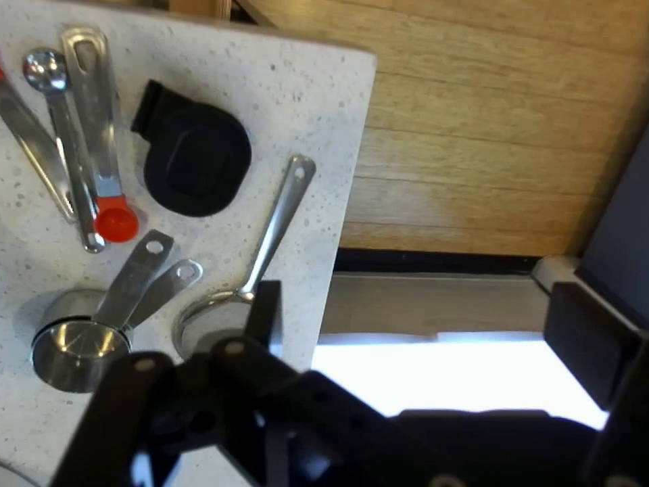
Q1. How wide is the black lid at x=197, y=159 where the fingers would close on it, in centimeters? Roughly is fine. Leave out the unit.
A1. 6

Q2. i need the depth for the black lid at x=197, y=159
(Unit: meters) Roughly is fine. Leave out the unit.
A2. 0.27

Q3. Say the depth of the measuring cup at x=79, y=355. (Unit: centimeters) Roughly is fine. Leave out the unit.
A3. 30

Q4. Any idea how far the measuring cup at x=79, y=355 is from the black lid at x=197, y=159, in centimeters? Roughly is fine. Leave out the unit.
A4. 14

